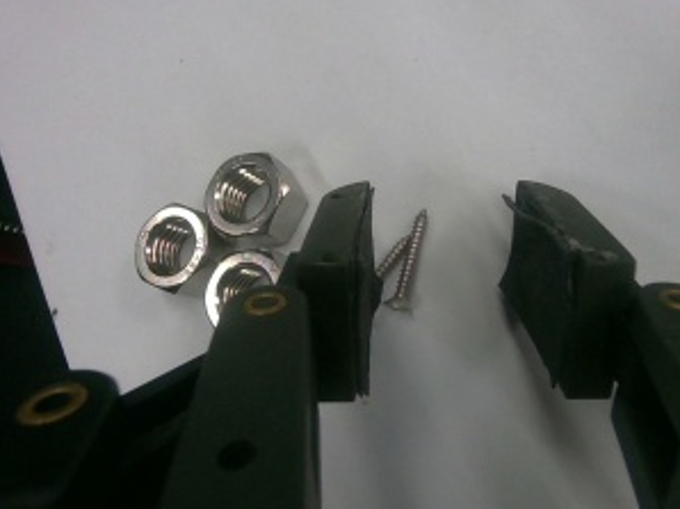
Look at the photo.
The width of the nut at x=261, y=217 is 2.3 centimetres.
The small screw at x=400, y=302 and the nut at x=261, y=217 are 3.7 centimetres apart.
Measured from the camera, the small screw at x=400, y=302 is 11.0 centimetres away.
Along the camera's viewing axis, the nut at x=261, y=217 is 11.2 centimetres out.
